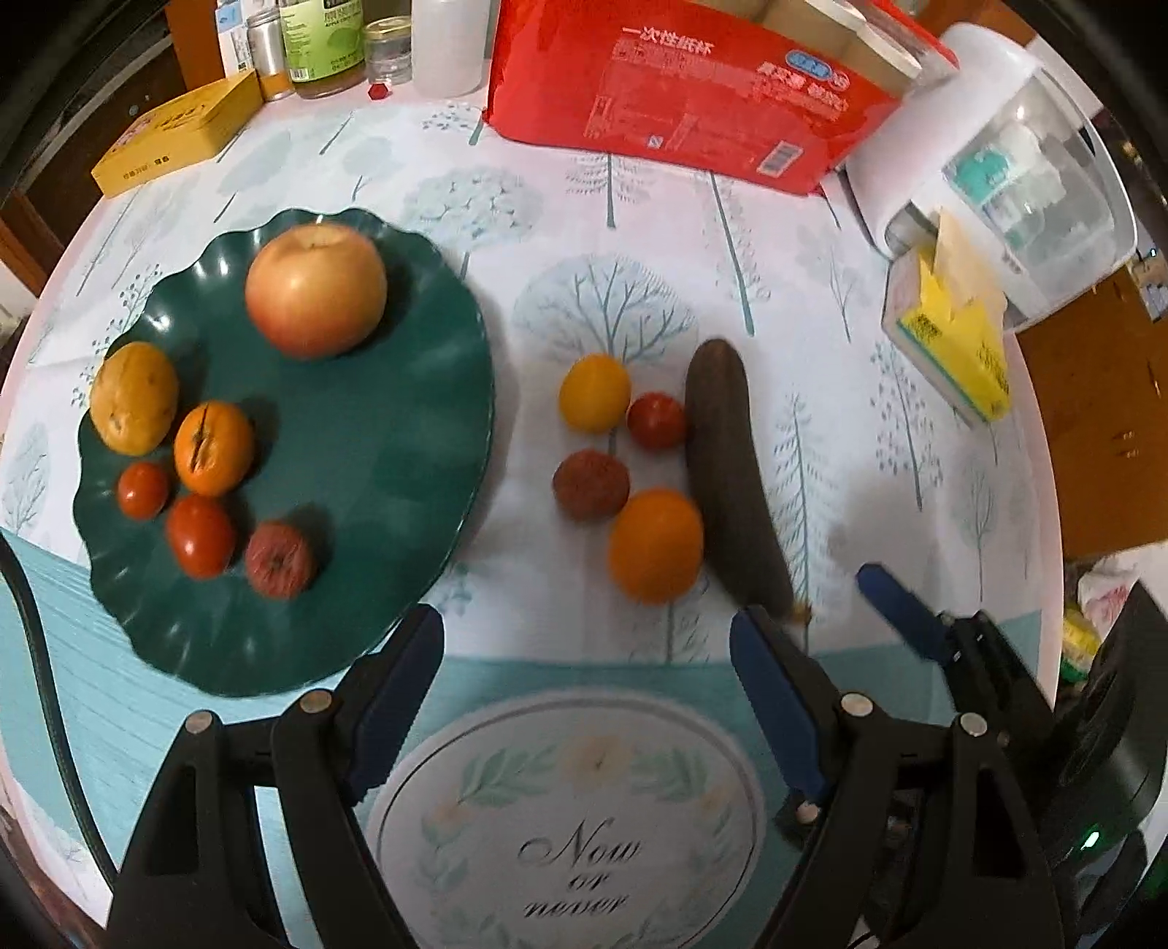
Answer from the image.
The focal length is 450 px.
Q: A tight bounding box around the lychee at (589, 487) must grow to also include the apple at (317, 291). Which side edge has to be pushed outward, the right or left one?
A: left
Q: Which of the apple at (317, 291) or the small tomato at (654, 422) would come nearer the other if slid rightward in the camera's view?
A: the apple
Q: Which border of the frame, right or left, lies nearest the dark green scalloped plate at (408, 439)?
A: left
